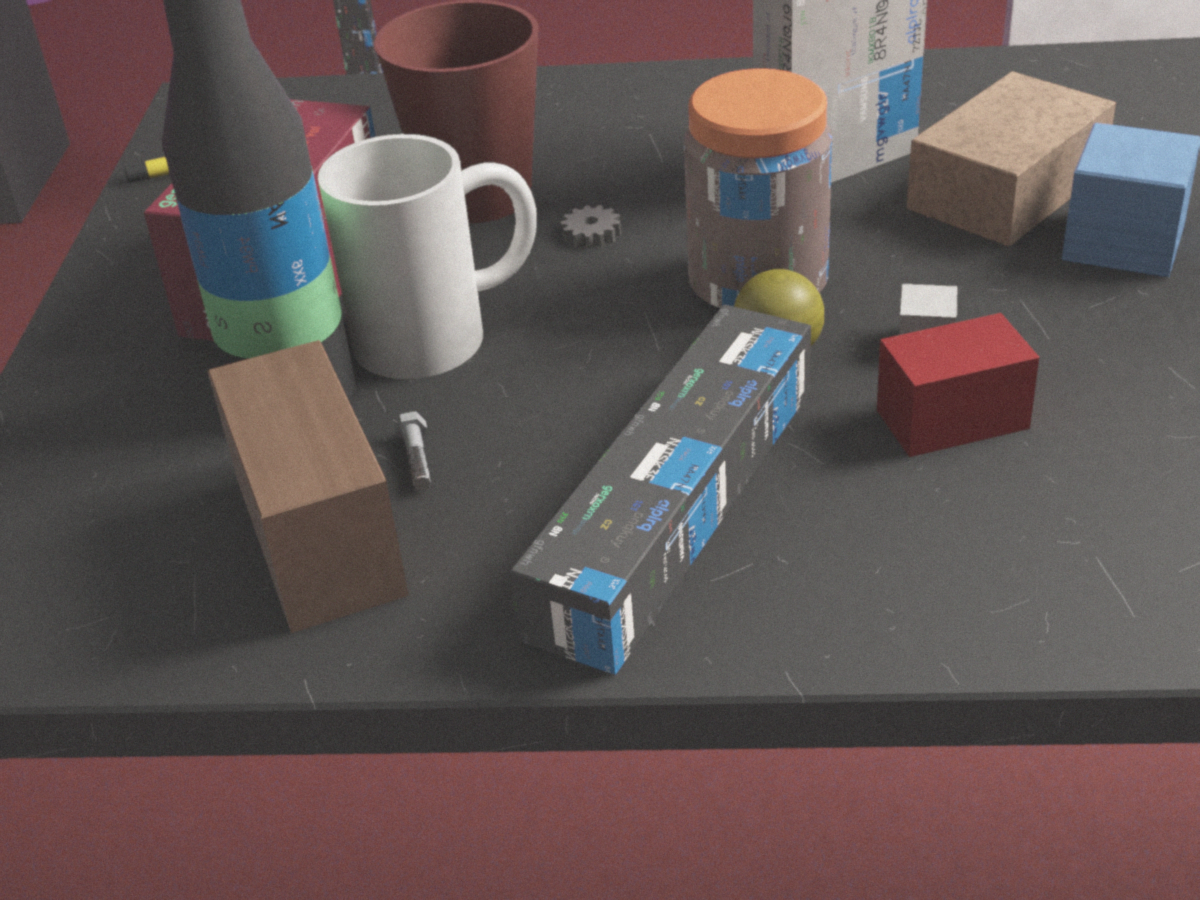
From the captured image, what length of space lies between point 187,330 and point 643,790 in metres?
0.96

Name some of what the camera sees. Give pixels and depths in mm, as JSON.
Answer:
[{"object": "bolt", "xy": [412, 439], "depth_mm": 717}, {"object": "block", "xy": [956, 384], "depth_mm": 681}]

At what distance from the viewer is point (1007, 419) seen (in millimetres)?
702

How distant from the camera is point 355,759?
5.557ft

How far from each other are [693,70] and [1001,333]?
1.243ft

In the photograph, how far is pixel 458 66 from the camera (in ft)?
2.92

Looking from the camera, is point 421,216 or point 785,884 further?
point 785,884

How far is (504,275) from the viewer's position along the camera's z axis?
2.593 ft

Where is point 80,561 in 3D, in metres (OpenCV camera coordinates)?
(-0.222, 0.048, 0.683)

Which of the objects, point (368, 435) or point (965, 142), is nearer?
point (368, 435)

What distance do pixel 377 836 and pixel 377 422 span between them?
966 mm

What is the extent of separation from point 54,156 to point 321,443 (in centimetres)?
234.2

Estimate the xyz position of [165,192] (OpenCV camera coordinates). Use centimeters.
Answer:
(-21.2, -12.5, 77.7)

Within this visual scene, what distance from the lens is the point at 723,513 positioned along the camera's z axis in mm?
675

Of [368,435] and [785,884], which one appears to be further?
[785,884]

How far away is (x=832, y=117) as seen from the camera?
2.824 feet

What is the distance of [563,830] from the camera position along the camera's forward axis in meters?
1.60

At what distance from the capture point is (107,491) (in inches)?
28.28
